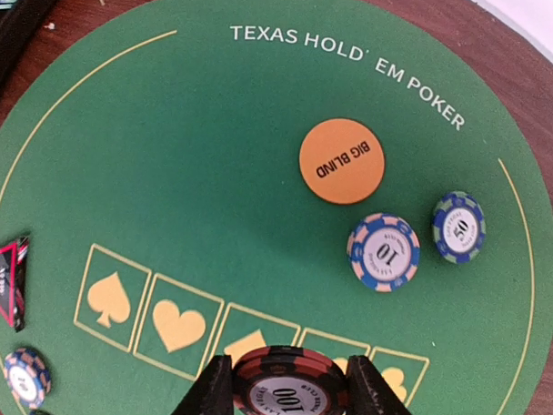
depth at pixel (135, 142) ... 6.6 inches
estimated depth of pixel (167, 307) ... 6.4 inches
depth of pixel (468, 355) ... 6.6 inches
3D distance between pixel (135, 142) and pixel (468, 355) ... 10.2 inches
lens-to-pixel (497, 326) distance ... 6.7 inches
